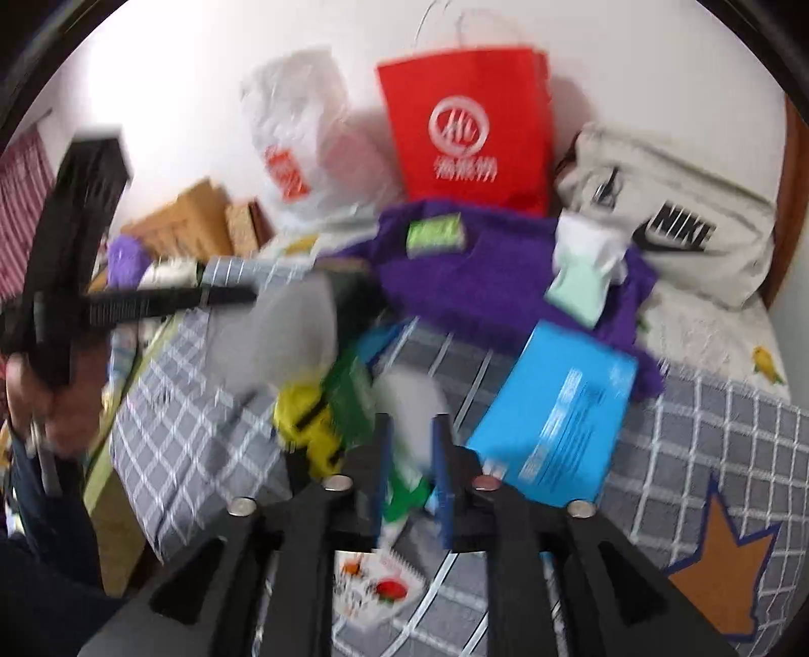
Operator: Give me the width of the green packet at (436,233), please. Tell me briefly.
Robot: From the image, the width of the green packet at (436,233) is estimated at 7.8cm.
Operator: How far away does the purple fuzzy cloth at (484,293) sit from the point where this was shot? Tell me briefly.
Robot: From the viewpoint of this photo, the purple fuzzy cloth at (484,293) is 33.3cm away.
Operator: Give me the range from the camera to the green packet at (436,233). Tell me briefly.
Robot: The range from the camera to the green packet at (436,233) is 39.6cm.
